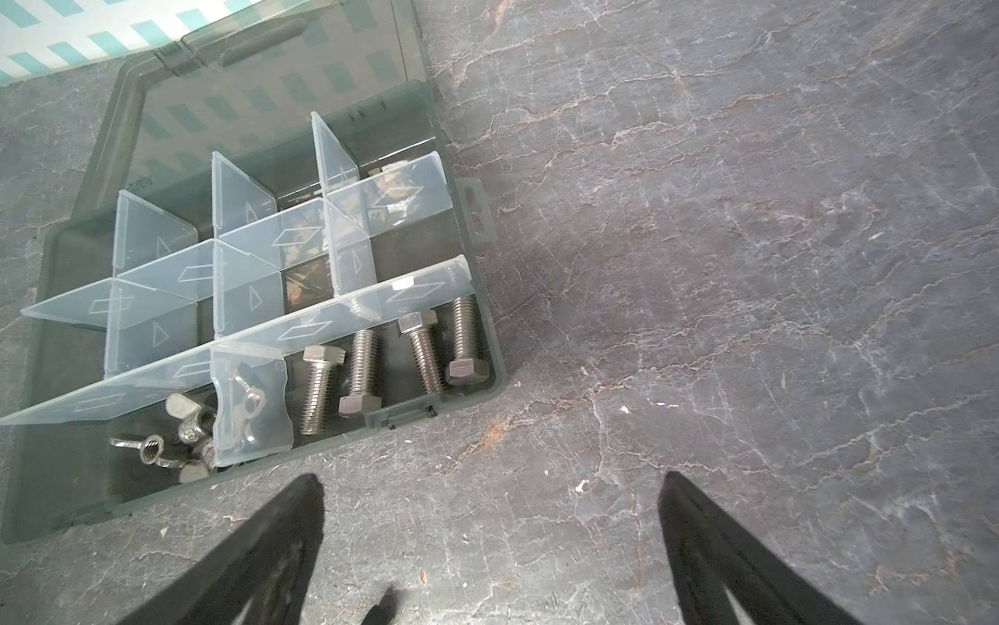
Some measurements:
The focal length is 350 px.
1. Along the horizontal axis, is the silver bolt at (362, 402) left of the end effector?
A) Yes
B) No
A
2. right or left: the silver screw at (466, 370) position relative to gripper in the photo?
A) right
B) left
B
